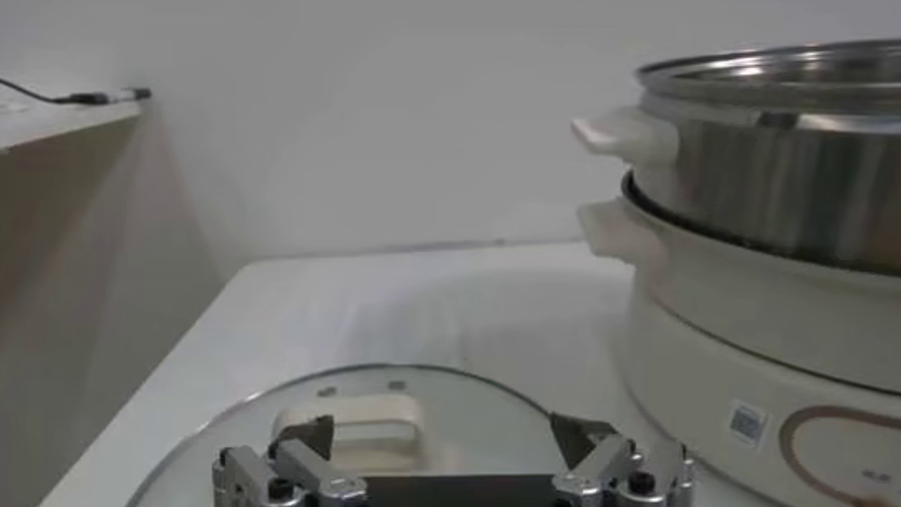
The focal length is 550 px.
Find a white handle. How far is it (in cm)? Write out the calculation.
Position in the image: (626, 133)
Edges: (577, 136), (678, 136)
Span in pixels = 678 - 577 = 101 px
Real span ≈ 5.3 cm
Depth = focal length * real span / span in pixels = 550 * 5.3 / 101 = 28.9 cm
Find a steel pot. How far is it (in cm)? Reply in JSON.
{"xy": [777, 141], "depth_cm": 22.9}
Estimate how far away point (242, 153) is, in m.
0.661
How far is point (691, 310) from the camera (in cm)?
30.0
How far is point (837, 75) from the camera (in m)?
0.395
